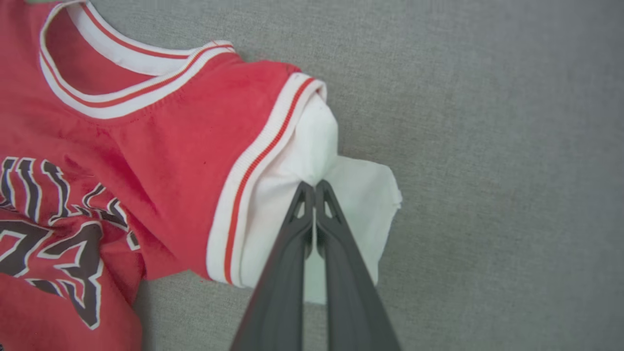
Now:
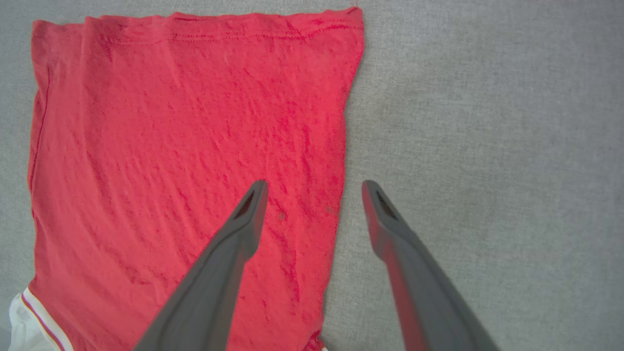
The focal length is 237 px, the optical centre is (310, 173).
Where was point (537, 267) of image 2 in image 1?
[504, 135]
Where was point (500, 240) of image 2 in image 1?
[466, 102]
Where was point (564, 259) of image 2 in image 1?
[529, 130]
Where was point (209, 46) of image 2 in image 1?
out of view
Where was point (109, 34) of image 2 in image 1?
out of view
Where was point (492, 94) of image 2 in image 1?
out of view
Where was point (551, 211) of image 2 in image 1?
[512, 79]
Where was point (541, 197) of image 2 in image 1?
[502, 65]
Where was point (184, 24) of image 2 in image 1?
out of view
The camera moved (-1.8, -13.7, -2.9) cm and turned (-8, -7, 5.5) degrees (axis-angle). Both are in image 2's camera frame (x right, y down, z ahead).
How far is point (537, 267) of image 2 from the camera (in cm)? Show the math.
Same point in image 1: (504, 135)
Lens distortion: too large to triangulate
Depth by eye ≈ 17.5 cm
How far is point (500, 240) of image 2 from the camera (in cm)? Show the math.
Same point in image 1: (466, 102)
Lens distortion: small
Without the rotation = (466, 102) rotated by (8, 7, -5.5) degrees = (513, 36)
Shift in y = 36 − 240 = -204 px
Pixels from centre = 36 − 173 = -137 px
Depth = (focal length × move down − pixels from centre × move ahead) / shift = (237 × (-13.7) − (-137) × (-2.9)) / (-204) = (-3246.9 − 397.3) / (-204) = -3644.2 / (-204) = 17.9 cm
